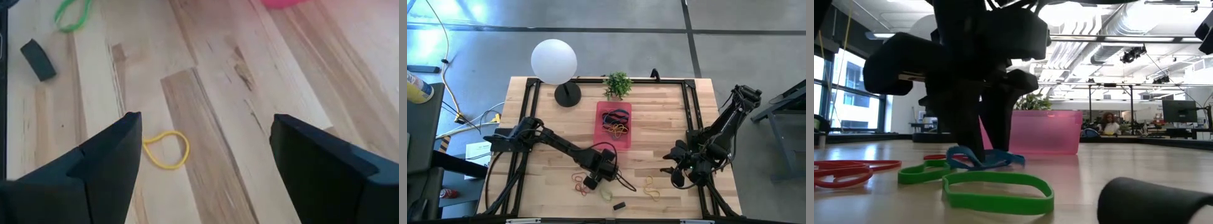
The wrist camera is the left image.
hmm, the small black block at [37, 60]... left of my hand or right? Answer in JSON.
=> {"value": "left"}
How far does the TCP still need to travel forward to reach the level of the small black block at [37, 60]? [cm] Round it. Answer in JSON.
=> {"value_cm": 20}
